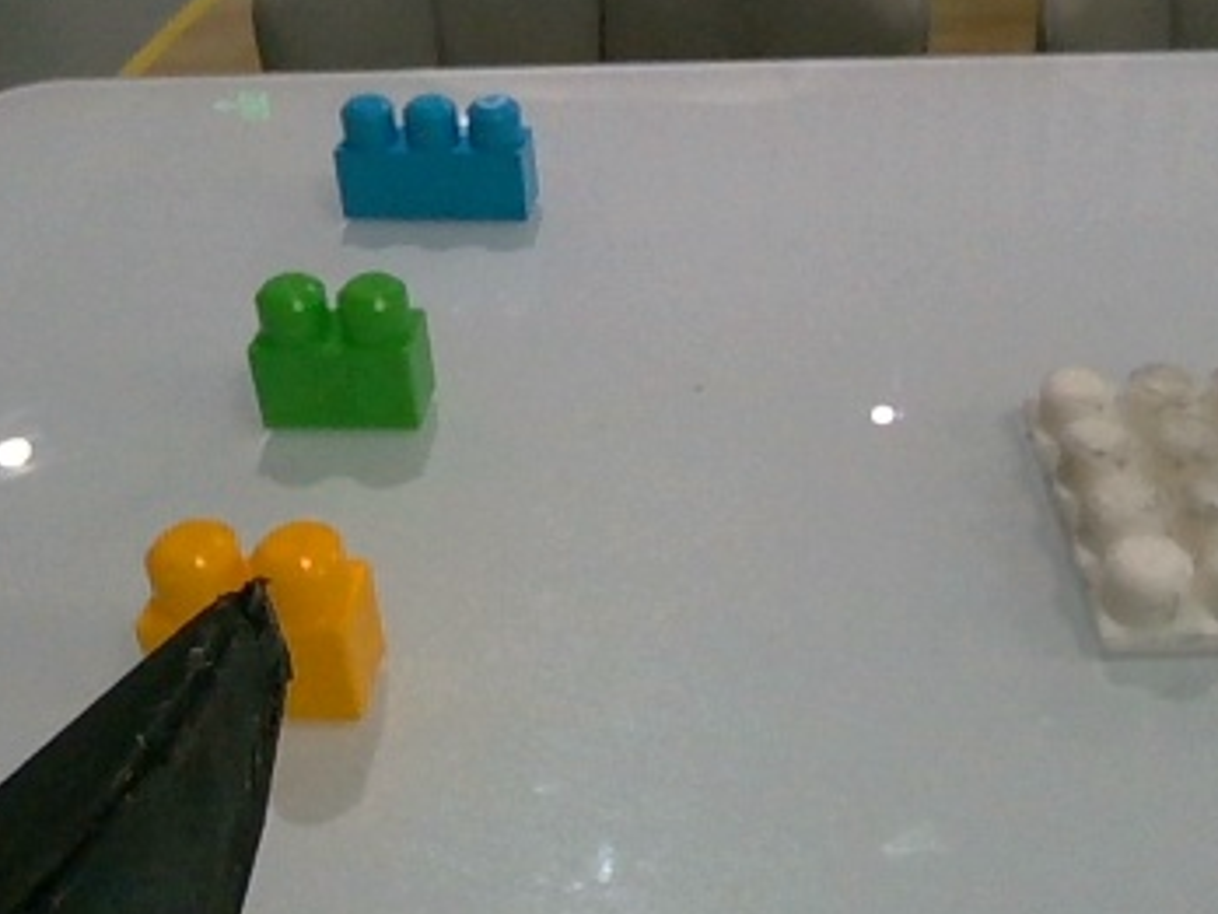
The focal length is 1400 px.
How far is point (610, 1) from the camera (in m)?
1.058
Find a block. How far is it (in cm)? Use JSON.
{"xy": [428, 166], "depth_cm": 70.5}
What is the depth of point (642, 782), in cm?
41.0
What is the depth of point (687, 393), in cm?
58.1
